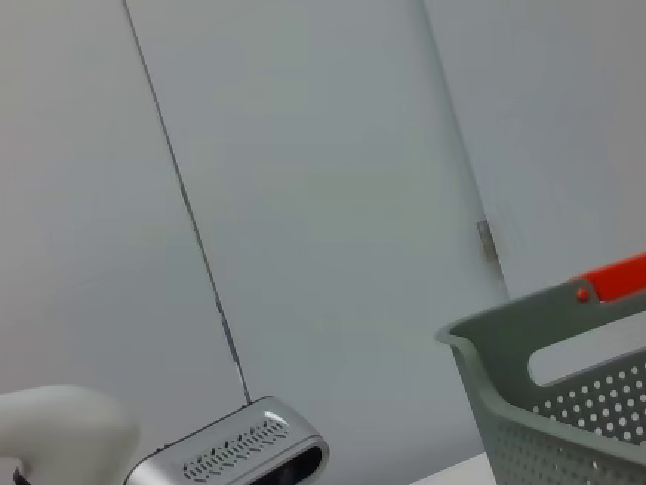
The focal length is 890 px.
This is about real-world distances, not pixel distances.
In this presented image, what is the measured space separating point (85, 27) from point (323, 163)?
0.277m

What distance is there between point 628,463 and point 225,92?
630mm

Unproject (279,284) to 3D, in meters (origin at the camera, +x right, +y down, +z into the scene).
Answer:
(-0.046, 0.043, 0.935)

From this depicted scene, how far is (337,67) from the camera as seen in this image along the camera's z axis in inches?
37.29

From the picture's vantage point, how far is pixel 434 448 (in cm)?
96.4

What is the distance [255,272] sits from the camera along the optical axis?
3.053 ft

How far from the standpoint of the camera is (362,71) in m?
0.952

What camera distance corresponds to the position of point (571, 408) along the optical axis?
636 millimetres

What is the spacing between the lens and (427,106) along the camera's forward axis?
0.964 metres

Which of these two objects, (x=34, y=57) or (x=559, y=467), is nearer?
(x=559, y=467)

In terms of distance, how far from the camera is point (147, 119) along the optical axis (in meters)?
0.912

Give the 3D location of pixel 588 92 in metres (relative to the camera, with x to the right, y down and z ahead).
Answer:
(0.226, -0.127, 0.767)

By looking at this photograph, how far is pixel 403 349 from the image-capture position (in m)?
0.959

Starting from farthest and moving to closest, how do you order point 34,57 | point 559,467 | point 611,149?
point 34,57 > point 611,149 > point 559,467

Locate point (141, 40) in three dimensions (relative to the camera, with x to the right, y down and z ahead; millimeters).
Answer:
(-184, -205, 912)

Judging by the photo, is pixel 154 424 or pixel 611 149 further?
pixel 154 424

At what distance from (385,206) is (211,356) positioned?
0.242 metres

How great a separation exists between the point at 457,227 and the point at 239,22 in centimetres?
31.6

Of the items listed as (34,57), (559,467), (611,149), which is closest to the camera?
(559,467)

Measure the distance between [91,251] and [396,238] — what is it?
0.316m

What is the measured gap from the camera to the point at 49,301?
89.2 centimetres

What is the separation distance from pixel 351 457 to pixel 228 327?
190 mm

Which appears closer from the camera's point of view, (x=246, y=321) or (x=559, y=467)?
(x=559, y=467)
